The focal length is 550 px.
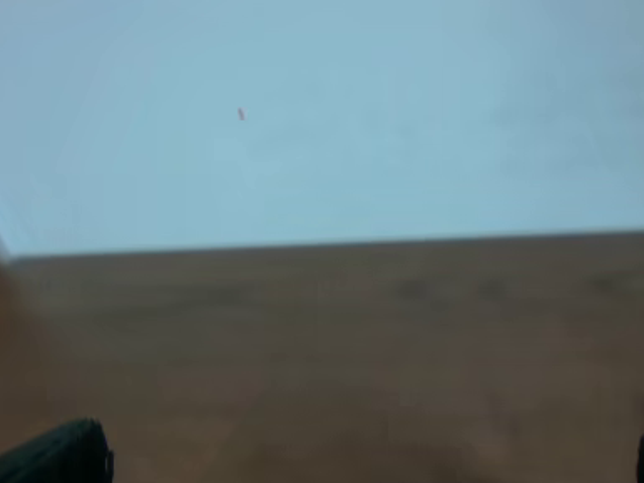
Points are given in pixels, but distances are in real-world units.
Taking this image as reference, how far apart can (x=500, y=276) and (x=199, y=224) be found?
0.364 meters

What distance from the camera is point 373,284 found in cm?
57.6

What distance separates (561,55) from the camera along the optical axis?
0.507m

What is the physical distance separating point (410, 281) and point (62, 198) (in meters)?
0.437

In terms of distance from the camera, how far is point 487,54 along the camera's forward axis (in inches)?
20.39

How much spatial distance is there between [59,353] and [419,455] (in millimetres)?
378

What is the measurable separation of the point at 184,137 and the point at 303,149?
0.133 m

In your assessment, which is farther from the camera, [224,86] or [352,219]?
[352,219]

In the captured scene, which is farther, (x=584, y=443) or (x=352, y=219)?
(x=352, y=219)

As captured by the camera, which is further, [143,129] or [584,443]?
[143,129]

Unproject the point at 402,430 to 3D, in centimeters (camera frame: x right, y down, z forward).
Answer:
(6.2, 14.6, 40.9)

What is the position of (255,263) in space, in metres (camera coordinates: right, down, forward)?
(-0.077, 0.026, 0.653)

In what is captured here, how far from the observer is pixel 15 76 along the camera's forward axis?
617mm

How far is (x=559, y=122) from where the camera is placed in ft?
1.773

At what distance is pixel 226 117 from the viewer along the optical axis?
0.601 m

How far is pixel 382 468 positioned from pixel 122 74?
47.1 centimetres

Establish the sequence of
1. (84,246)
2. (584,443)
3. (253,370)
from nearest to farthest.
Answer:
(584,443)
(253,370)
(84,246)

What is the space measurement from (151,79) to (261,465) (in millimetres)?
407

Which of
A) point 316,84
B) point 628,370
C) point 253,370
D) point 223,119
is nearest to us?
point 628,370

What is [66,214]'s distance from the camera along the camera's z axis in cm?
70.7

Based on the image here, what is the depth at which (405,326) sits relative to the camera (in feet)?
1.680

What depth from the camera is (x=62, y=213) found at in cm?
70.7

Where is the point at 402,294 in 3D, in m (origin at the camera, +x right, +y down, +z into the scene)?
(0.084, 0.055, 0.554)
